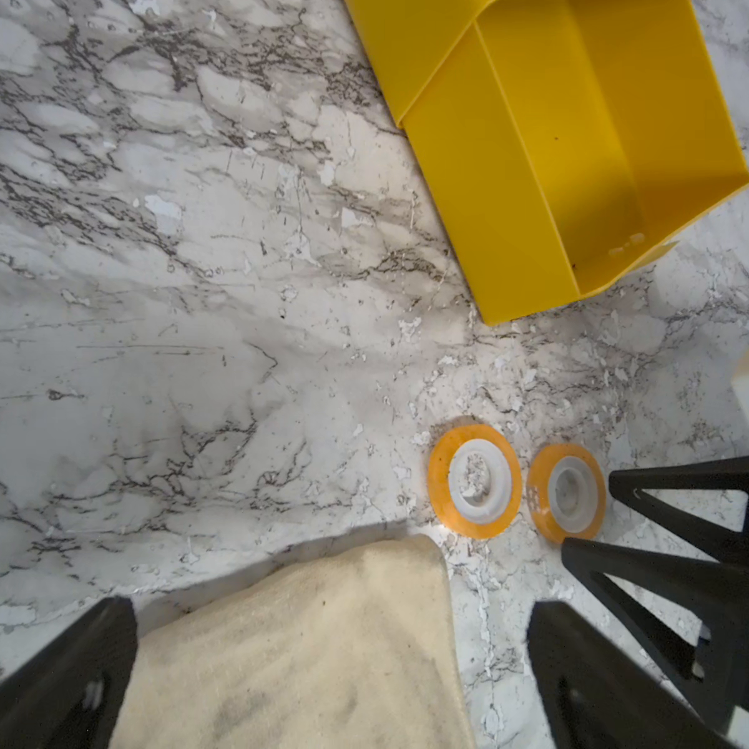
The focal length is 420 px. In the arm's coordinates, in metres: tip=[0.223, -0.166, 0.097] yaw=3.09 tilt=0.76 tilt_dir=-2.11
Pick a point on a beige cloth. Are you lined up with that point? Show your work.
Beige cloth: at (319, 659)
Where the gripper would land, going straight down: (245, 550)
Error right in the picture: about 0.030 m
Error up in the picture: about -0.041 m
Picture right, in the arm's axes = (cos(yaw), sin(yaw)) = (cos(3.09), sin(3.09)) = (-0.999, 0.052)
Picture up, in the arm's axes = (-sin(yaw), cos(yaw)) = (-0.052, -0.999)
Move = error right * picture right + error up * picture up = 0.030 * (-0.999, 0.052) + (-0.041) * (-0.052, -0.999) = (-0.028, 0.043) m
Goal = tip + move = (0.223, -0.166) + (-0.028, 0.043) = (0.195, -0.123) m
Distance to move = sqrt((-0.028)^2 + 0.043^2) = 0.051 m
Lined up (within 0.02 m)? 0.051 >= 0.02, so no
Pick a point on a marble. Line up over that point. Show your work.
Marble: at (115, 347)
Where the gripper would land, going straight down: (245, 550)
Error right in the picture: about -0.055 m
Error up in the picture: about 0.075 m
Picture right, in the arm's axes = (cos(yaw), sin(yaw)) = (cos(3.09), sin(3.09)) = (-0.999, 0.052)
Picture up, in the arm's axes = (-sin(yaw), cos(yaw)) = (-0.052, -0.999)
Move = error right * picture right + error up * picture up = -0.055 * (-0.999, 0.052) + 0.075 * (-0.052, -0.999) = (0.051, -0.078) m
Goal = tip + move = (0.223, -0.166) + (0.051, -0.078) = (0.274, -0.244) m
Distance to move = sqrt(0.051^2 + (-0.078)^2) = 0.093 m
Lined up before the move (within 0.02 m)? 0.093 >= 0.02, so no
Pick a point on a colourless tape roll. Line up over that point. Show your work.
Colourless tape roll: at (472, 461)
Where the gripper would land, going straight down: (245, 550)
Error right in the picture: about 0.119 m
Error up in the picture: about 0.034 m
Picture right, in the arm's axes = (cos(yaw), sin(yaw)) = (cos(3.09), sin(3.09)) = (-0.999, 0.052)
Picture up, in the arm's axes = (-sin(yaw), cos(yaw)) = (-0.052, -0.999)
Move = error right * picture right + error up * picture up = 0.119 * (-0.999, 0.052) + 0.034 * (-0.052, -0.999) = (-0.121, -0.028) m
Goal = tip + move = (0.223, -0.166) + (-0.121, -0.028) = (0.102, -0.194) m
Distance to move = sqrt((-0.121)^2 + (-0.028)^2) = 0.124 m
Lined up before the move (within 0.02 m)? 0.124 >= 0.02, so no
